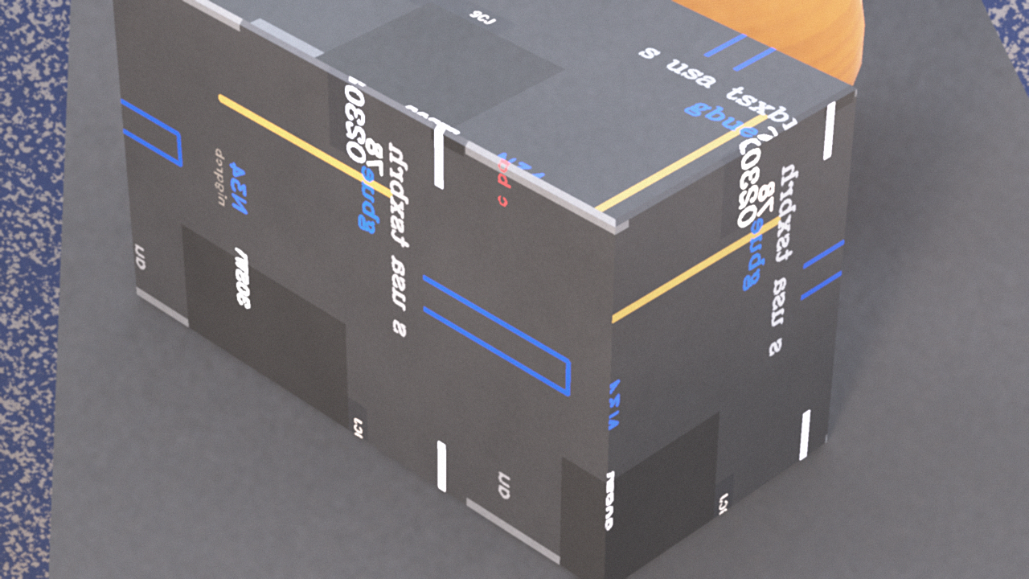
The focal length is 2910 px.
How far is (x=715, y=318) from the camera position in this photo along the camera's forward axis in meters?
0.509

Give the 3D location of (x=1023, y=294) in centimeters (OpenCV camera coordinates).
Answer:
(10.5, 0.1, 59.9)

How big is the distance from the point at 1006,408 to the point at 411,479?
118mm

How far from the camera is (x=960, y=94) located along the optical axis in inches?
26.15

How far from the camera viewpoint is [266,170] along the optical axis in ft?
1.779

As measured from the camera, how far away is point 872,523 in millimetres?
538

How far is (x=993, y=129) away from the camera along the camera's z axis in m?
0.652

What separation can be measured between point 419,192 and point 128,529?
85 millimetres

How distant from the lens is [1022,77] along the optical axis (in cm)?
110.6

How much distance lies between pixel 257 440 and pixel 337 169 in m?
0.062

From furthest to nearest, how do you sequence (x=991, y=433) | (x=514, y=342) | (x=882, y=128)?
(x=882, y=128) > (x=991, y=433) > (x=514, y=342)

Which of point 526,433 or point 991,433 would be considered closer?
point 526,433

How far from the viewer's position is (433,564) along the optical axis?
20.78 inches

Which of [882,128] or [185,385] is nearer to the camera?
[185,385]

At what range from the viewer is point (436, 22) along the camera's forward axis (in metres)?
0.528

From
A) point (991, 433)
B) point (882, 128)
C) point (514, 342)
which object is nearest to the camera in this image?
point (514, 342)

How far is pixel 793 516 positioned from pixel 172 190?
0.137m

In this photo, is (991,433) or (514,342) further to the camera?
(991,433)

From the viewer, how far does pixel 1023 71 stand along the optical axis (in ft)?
3.625

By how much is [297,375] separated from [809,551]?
106mm

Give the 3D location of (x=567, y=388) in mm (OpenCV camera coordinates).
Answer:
(9, 17, 503)

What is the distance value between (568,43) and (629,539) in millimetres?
89

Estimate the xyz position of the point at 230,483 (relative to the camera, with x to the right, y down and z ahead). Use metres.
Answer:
(-0.053, 0.036, 0.547)
